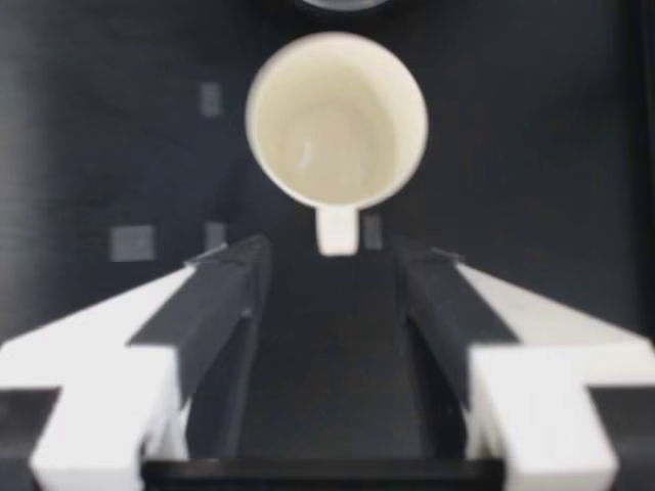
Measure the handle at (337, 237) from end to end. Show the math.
Real size ≈ 2.2 cm
Edges: (337, 207), (337, 255)
Size in the image = 255 − 207 = 48 px
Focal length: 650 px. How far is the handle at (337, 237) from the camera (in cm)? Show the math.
Depth = focal length × real size ÷ size in the image = 650 × 2.2 ÷ 48 = 29.8 cm
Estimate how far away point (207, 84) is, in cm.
37.0
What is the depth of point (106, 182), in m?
0.365
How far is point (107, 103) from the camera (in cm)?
36.6
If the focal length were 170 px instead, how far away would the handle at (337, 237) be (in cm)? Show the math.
Depth = focal length × real size ÷ size in the image = 170 × 2.2 ÷ 48 = 7.8 cm
